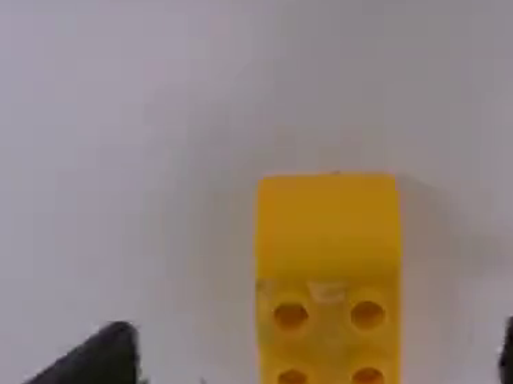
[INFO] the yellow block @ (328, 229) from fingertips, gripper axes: 0 cm to the right, 1 cm up, 2 cm forward.
